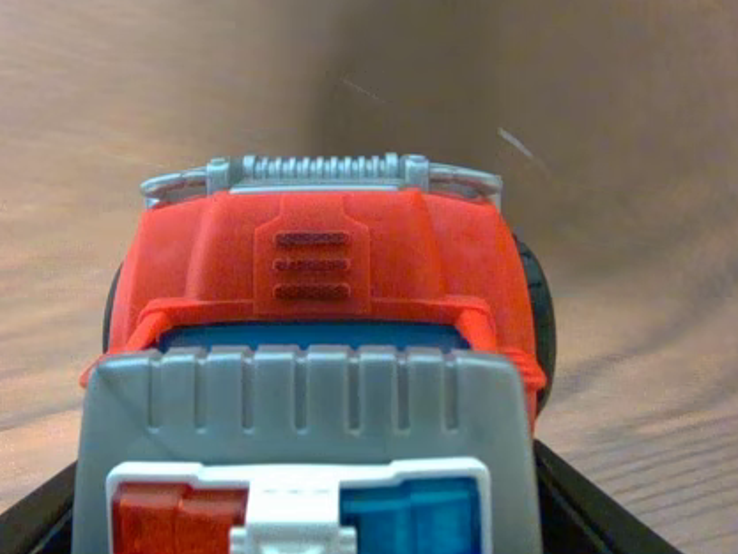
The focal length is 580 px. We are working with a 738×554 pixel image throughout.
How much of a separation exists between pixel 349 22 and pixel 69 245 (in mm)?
111

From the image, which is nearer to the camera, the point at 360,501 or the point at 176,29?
the point at 360,501

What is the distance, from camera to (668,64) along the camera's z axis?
16.5 cm

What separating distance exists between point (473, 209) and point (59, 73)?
0.157 metres

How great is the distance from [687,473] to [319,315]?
14.7 centimetres

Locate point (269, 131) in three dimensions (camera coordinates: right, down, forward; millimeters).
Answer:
(-30, -44, 171)

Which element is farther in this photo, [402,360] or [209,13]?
[209,13]

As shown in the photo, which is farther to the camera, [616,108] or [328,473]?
[616,108]

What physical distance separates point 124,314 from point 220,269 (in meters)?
0.014

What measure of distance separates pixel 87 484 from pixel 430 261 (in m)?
0.048

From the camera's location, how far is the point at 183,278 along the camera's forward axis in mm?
72

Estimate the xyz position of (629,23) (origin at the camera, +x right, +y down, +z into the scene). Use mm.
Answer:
(72, -70, 165)

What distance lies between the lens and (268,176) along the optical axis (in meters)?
0.078

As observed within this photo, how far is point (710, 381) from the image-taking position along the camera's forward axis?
0.168m

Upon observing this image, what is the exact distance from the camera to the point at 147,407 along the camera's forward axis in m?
0.063

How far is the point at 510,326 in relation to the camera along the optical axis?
0.077 m

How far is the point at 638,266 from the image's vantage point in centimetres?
16.8

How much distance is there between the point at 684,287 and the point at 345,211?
131 mm

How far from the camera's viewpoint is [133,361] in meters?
0.063

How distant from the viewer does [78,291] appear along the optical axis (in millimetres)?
177

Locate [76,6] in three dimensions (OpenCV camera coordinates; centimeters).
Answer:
(-9.2, -8.6, 17.2)
